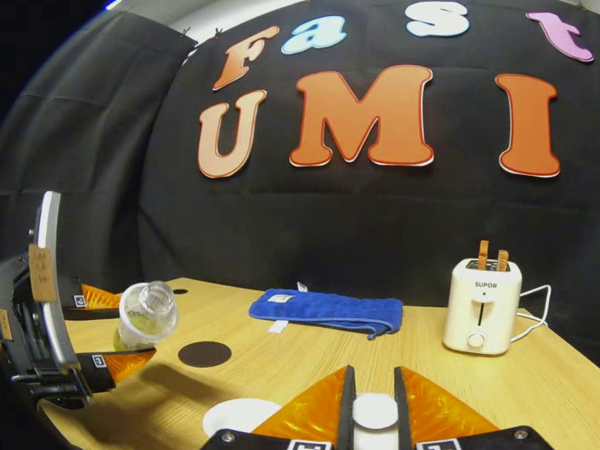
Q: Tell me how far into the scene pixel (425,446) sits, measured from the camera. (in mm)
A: 52 millimeters.
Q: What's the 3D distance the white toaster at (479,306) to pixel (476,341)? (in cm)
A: 6.4 centimeters.
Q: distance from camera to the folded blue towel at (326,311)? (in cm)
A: 52.9 centimeters.
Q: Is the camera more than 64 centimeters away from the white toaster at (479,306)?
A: No.
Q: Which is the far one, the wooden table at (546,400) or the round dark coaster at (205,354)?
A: The round dark coaster.
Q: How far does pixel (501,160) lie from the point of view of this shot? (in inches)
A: 16.4 inches.
